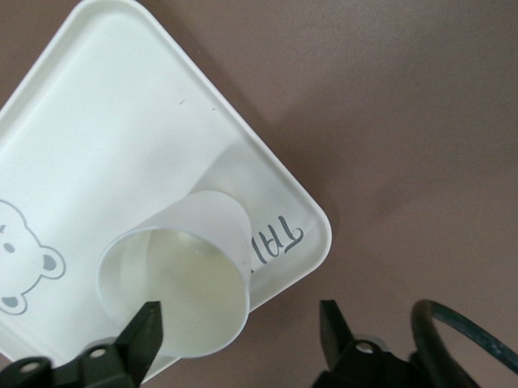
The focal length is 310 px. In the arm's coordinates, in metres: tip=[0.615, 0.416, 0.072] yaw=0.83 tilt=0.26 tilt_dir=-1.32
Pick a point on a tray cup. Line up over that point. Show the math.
Tray cup: at (183, 267)
Spot straight below the gripper: (240, 309)
Gap right in the picture ≈ -0.048 m
Gap up in the picture ≈ -0.005 m, ignoring height (the point only appears above the landing spot because of the viewpoint)
Picture right, in the arm's axes = (cos(yaw), sin(yaw)) = (cos(0.83), sin(0.83)) = (0.675, 0.738)
Picture up, in the arm's axes = (-sin(yaw), cos(yaw)) = (-0.738, 0.675)
Move = gap right × picture right + gap up × picture up = -0.048 × (0.675, 0.738) + (-0.005) × (-0.738, 0.675) = (-0.029, -0.039) m
Target = tip + move = (0.615, 0.416) + (-0.029, -0.039) = (0.586, 0.377) m
Distance to move = √((-0.029)² + (-0.039)²) = 0.049 m
Lined up before the move (within 0.02 m)? 0.049 ≥ 0.02, so no
